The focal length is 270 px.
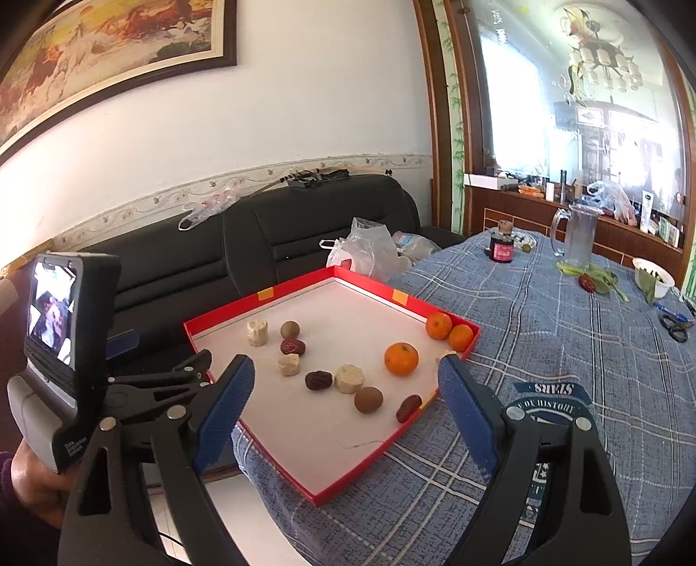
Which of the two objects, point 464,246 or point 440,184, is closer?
point 464,246

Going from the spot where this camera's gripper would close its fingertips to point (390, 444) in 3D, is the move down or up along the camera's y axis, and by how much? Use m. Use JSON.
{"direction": "down", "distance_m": 0.091}

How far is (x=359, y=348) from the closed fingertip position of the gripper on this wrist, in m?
0.18

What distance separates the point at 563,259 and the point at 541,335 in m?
0.34

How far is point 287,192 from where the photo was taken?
115.9 centimetres

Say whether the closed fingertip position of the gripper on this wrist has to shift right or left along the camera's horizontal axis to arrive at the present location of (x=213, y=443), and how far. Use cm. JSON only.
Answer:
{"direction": "left", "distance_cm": 4.3}

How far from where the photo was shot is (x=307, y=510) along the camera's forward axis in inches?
5.75

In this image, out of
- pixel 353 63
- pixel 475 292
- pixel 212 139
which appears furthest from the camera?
pixel 353 63

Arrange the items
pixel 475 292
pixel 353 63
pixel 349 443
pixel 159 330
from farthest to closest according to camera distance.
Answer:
1. pixel 353 63
2. pixel 159 330
3. pixel 475 292
4. pixel 349 443

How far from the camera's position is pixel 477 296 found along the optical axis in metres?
0.41

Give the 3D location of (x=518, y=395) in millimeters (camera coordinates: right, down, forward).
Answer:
(183, 114, 221)

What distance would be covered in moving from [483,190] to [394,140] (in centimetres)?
68.3

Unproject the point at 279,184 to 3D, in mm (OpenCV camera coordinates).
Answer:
(-321, -511, 1239)

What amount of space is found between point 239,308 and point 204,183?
104.9cm

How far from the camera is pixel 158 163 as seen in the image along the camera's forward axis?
93.4cm

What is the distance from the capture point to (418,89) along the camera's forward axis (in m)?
1.44

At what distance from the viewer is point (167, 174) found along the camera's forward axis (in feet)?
3.21

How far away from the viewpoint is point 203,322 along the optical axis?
0.31 metres

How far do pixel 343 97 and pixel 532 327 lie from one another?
4.966 feet

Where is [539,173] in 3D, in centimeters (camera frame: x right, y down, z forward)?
(103.4, -60.2, 104.9)

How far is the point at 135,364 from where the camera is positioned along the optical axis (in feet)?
2.56

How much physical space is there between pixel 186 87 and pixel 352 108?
935 millimetres

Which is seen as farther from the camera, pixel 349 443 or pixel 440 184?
pixel 440 184

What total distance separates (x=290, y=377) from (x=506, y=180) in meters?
1.35

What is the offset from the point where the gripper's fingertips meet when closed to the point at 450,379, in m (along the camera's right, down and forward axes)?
(0.042, 0.001, -0.032)

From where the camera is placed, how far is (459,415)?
85 mm

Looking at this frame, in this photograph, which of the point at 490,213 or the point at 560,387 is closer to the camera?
the point at 560,387
